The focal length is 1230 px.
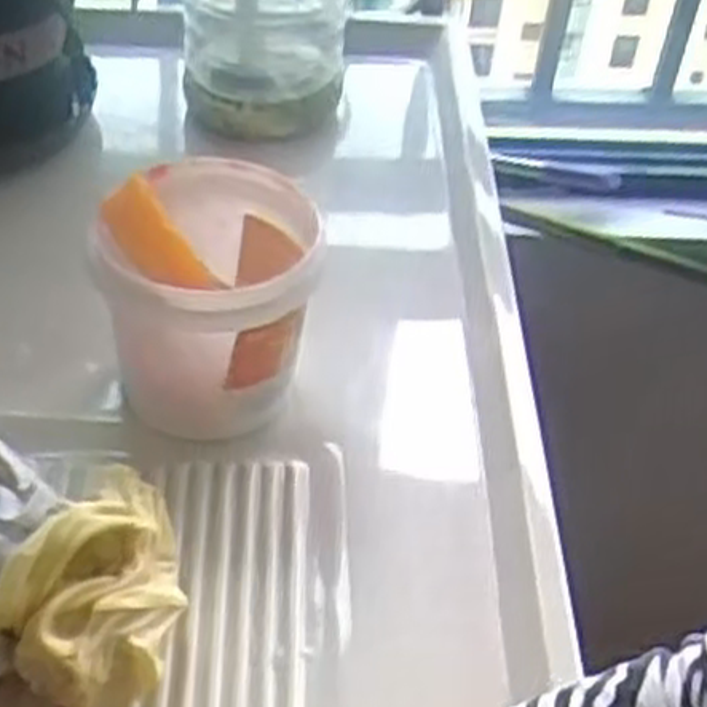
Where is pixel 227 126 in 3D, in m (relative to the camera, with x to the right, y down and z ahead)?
(-0.088, -0.158, 0.863)

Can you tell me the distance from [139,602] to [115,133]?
0.709m

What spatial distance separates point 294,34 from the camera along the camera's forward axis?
0.888 m

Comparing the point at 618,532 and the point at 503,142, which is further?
the point at 618,532

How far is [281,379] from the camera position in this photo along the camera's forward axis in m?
0.648

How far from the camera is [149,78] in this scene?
1.068 metres

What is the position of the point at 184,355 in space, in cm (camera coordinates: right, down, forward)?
(-8.3, 0.1, 60.3)

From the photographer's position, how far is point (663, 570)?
4.688ft

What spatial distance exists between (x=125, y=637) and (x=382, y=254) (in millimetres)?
776

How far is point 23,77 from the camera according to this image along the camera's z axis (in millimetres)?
806

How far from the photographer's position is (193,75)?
86.6cm

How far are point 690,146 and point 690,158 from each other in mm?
17

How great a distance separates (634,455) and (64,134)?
74.5 centimetres

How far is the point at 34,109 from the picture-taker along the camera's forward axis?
82.0cm

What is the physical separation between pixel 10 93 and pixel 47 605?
0.417 metres

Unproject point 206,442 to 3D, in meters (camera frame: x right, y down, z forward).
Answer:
(-0.079, 0.048, 0.656)

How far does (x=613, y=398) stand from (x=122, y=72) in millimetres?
582

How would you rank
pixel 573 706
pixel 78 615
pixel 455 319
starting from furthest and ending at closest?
1. pixel 455 319
2. pixel 78 615
3. pixel 573 706

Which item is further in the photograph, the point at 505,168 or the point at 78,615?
the point at 505,168

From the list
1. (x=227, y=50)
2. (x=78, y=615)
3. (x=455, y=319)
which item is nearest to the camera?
(x=78, y=615)

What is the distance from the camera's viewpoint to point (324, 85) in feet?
2.842

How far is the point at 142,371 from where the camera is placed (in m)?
0.613
